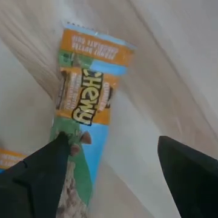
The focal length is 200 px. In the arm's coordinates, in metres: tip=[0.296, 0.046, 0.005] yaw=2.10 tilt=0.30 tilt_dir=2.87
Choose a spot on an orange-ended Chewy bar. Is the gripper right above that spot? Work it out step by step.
Orange-ended Chewy bar: at (82, 115)
Spot straight below the gripper: (104, 133)
Error right in the picture ≈ -0.017 m
Error up in the picture ≈ 0.016 m
Picture right, in the arm's axes = (cos(yaw), sin(yaw)) = (cos(2.10), sin(2.10)) = (-0.505, 0.863)
Picture up, in the arm's axes = (-sin(yaw), cos(yaw)) = (-0.863, -0.505)
Move = error right * picture right + error up * picture up = -0.017 * (-0.505, 0.863) + 0.016 * (-0.863, -0.505) = (-0.005, -0.023) m
Goal = tip + move = (0.296, 0.046) + (-0.005, -0.023) = (0.291, 0.023) m
Distance to move = sqrt((-0.005)^2 + (-0.023)^2) = 0.024 m
Lined up (within 0.02 m)? 0.024 >= 0.02, so no
